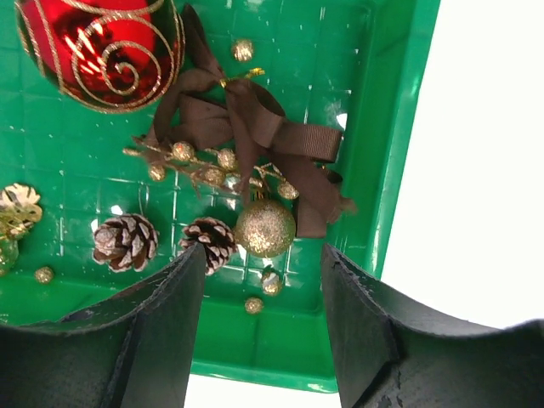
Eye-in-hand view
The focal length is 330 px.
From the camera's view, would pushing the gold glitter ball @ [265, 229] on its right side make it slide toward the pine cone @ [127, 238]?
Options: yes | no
yes

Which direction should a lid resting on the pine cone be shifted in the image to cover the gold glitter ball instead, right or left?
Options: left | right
right

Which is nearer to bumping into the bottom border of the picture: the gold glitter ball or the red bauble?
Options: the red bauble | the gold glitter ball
the gold glitter ball

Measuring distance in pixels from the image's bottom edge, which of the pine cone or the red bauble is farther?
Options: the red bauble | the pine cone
the red bauble

